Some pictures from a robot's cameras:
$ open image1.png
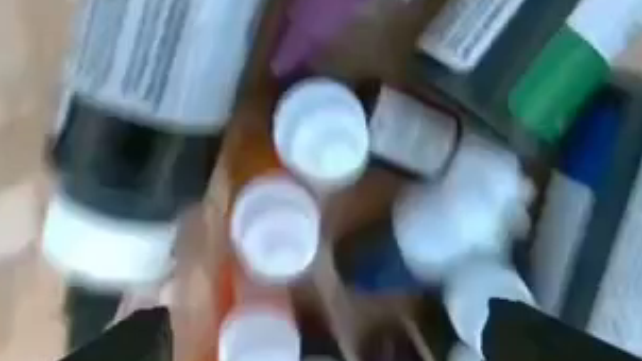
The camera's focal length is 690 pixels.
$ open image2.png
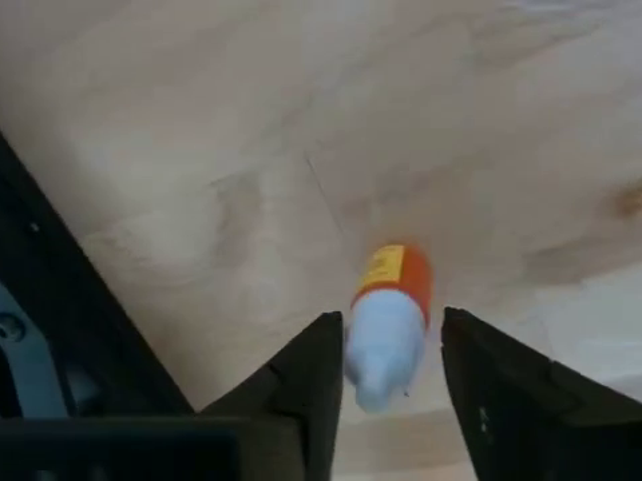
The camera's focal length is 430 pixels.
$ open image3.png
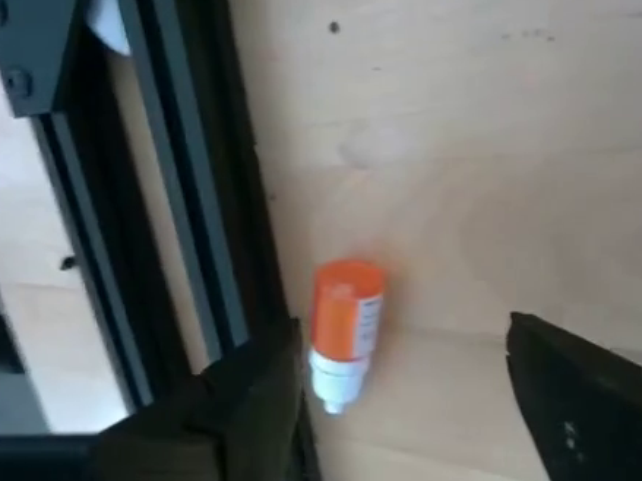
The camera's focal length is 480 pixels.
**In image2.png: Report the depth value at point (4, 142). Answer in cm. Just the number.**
12.8

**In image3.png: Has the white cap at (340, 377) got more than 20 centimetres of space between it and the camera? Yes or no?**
no

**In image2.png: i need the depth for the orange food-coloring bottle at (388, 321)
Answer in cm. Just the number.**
9.3

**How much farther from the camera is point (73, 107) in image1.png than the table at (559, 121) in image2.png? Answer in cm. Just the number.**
2.5

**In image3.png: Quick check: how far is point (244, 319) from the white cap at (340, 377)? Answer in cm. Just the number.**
3.2

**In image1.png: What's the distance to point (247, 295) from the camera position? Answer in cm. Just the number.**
14.2

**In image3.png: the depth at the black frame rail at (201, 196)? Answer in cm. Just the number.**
12.7

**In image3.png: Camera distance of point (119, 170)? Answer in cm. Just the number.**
15.4

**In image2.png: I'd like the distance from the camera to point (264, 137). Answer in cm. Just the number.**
11.3

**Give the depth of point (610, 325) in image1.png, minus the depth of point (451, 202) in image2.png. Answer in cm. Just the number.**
4.5

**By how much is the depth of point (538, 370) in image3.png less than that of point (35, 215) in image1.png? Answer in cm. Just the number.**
7.3

